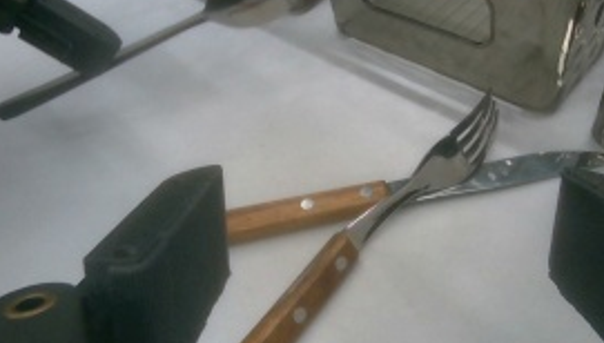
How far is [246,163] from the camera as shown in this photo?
0.855 ft

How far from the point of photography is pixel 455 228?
20.7 centimetres

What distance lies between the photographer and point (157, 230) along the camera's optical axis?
7.6cm

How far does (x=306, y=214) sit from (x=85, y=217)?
4.84 inches

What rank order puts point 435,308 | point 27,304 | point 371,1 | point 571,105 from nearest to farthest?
point 27,304
point 435,308
point 571,105
point 371,1

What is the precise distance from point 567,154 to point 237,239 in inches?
6.19

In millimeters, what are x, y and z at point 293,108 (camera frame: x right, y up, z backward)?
(-4, 37, -281)

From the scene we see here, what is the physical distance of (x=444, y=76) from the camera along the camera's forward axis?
267 mm

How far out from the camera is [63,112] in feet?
1.072

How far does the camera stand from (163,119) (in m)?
0.300

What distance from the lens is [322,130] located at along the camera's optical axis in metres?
0.264

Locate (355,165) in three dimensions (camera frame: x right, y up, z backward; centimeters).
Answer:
(2.7, 0.3, -24.3)

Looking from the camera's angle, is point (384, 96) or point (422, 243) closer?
point (422, 243)

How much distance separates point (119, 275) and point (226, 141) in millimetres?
211

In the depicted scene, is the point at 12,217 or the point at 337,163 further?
the point at 12,217

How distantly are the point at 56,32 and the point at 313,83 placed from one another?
134 mm

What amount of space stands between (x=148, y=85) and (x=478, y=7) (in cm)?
21.1

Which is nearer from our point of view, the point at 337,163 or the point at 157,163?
the point at 337,163

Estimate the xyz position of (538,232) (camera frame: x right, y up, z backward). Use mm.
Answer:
(99, -26, -196)

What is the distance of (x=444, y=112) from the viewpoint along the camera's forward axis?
25.1cm

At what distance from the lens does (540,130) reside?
22.8 cm

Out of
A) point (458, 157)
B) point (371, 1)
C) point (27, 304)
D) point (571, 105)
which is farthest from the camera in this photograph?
point (371, 1)

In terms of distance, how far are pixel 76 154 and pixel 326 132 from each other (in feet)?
0.492
